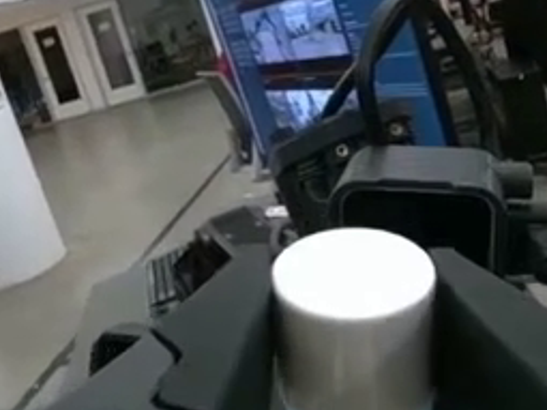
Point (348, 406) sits 9.3 cm from the camera.
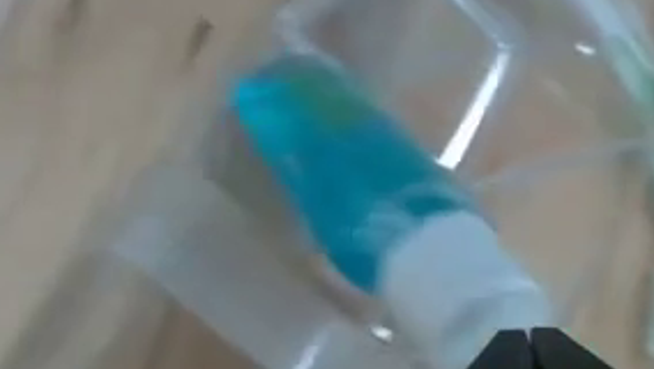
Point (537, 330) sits 10.1 cm from the camera.
